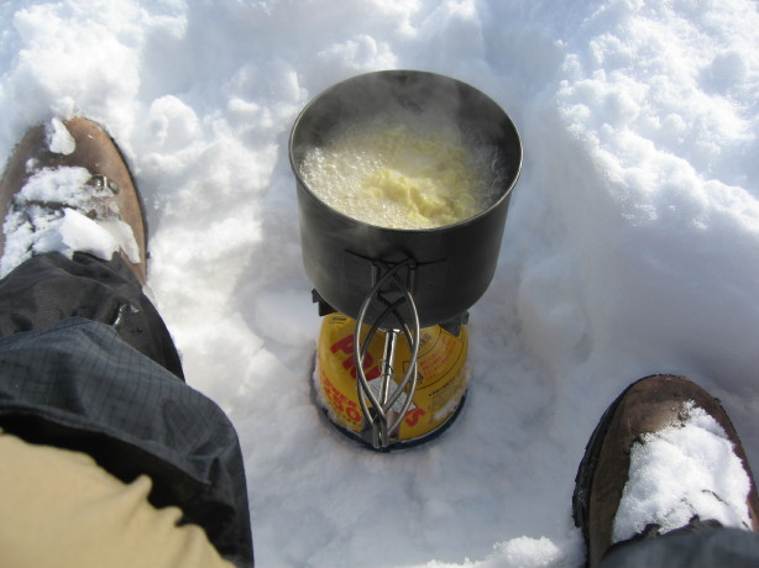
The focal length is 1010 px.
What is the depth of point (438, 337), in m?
0.68
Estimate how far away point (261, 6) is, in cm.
83.2
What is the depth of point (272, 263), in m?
0.78
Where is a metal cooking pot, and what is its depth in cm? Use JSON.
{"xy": [403, 251], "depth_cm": 52.9}
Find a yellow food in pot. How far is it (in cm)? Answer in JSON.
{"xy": [399, 174], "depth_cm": 59.0}
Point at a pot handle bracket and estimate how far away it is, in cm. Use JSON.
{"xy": [386, 382], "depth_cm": 53.7}
